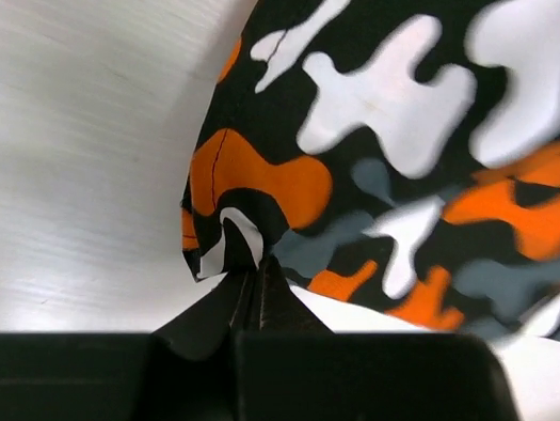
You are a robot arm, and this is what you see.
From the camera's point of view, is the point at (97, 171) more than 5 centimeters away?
Yes.
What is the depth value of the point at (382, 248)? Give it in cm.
17.8 centimeters.
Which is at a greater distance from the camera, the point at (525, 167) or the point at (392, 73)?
The point at (525, 167).
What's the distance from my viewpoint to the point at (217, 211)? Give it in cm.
14.0 centimeters.
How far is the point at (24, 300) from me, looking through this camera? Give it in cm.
15.6 centimeters.
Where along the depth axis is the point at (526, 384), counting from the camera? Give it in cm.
34.1 centimeters.
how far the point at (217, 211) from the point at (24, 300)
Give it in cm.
8.5 centimeters.
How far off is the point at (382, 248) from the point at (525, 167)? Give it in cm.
6.2 centimeters.
